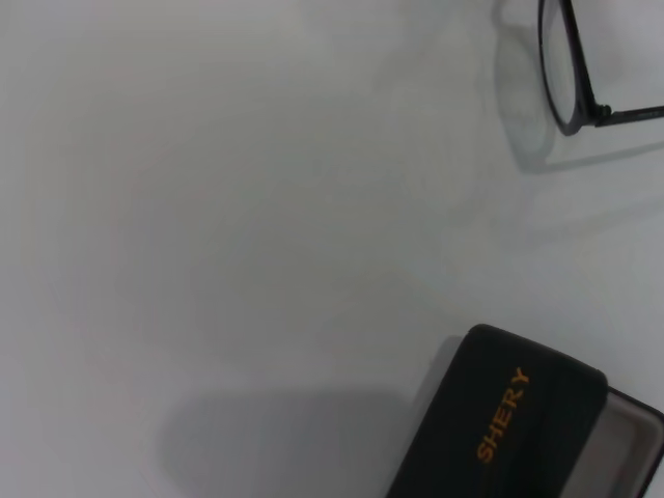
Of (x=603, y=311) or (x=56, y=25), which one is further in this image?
(x=56, y=25)

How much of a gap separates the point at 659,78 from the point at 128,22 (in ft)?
0.809

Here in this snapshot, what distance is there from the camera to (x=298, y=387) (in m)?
0.272

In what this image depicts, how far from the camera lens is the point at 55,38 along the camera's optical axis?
12.86 inches

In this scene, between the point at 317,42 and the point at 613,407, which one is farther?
the point at 317,42

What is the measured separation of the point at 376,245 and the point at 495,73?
0.091 meters

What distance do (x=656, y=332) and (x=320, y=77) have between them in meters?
0.179

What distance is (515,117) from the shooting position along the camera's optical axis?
273 millimetres

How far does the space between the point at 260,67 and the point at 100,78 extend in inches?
3.29

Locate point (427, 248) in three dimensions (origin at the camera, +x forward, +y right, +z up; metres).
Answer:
(0.271, 0.044, 0.001)

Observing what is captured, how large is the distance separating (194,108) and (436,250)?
0.440 feet

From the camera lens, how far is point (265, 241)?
0.286 m

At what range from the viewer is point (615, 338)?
252mm

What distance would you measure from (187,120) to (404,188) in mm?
110

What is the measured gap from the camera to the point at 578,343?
25.4 centimetres

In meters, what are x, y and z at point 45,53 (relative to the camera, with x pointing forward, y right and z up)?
(0.327, -0.143, 0.102)

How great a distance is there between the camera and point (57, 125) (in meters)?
0.319

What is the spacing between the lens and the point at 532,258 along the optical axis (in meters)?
0.262

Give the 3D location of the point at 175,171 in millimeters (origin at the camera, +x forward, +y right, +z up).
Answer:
(301, -71, 38)

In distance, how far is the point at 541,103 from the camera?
0.272 meters
